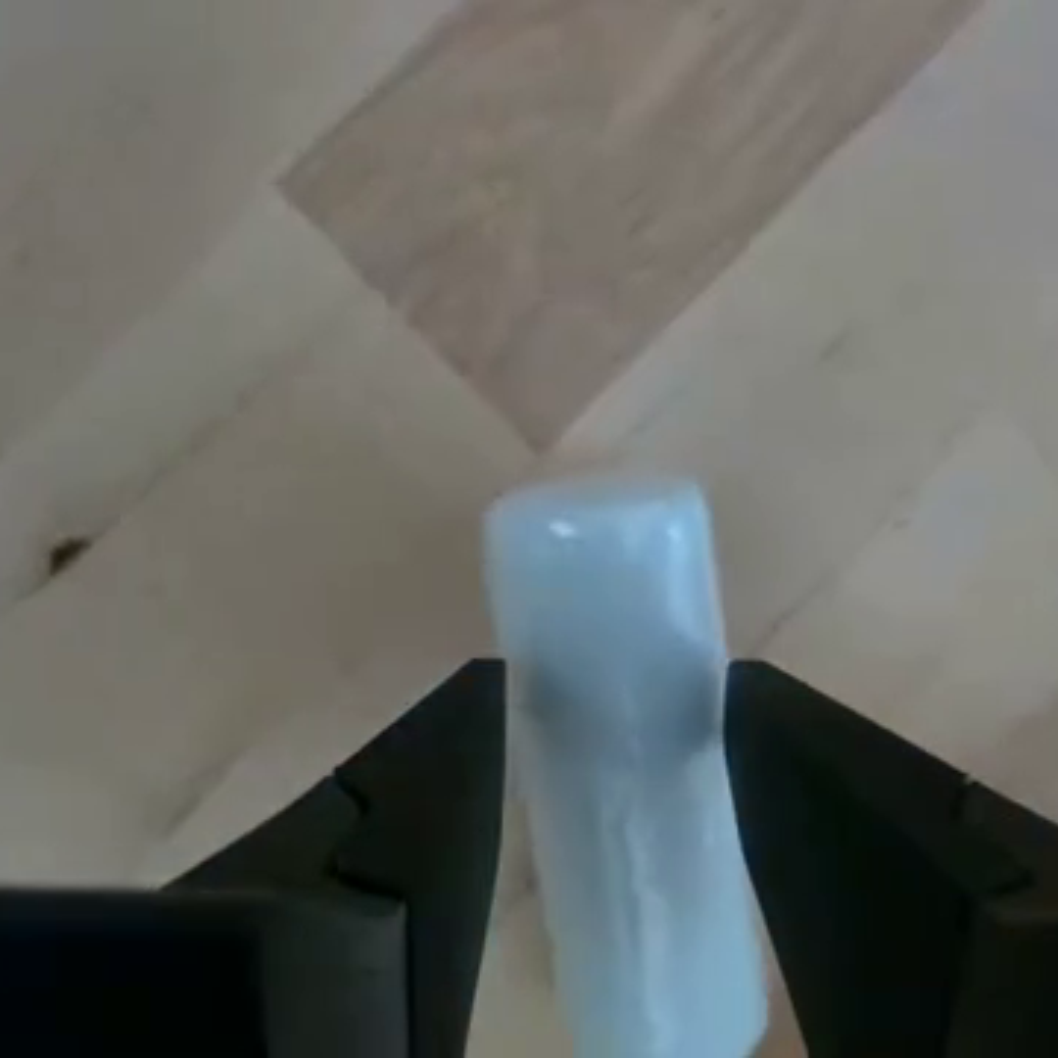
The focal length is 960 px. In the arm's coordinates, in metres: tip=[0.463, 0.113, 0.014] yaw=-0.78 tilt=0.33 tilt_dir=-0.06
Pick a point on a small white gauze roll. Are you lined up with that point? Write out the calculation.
Small white gauze roll: at (598, 589)
Going straight down, the gripper lands at: (603, 684)
Gap right in the picture ~ -0.001 m
Gap up in the picture ~ 0.011 m
Picture right, in the arm's axes = (cos(yaw), sin(yaw)) = (cos(-0.78), sin(-0.78)) = (0.711, -0.703)
Picture up, in the arm's axes = (-sin(yaw), cos(yaw)) = (0.703, 0.711)
Move = gap right * picture right + gap up * picture up = -0.001 * (0.711, -0.703) + 0.011 * (0.703, 0.711) = (0.007, 0.009) m
Goal = tip + move = (0.463, 0.113) + (0.007, 0.009) = (0.470, 0.122) m
Distance to move = sqrt(0.007**2 + 0.009**2) = 0.011 m
Lined up (within 0.02 m)? 0.011 < 0.02, so yes
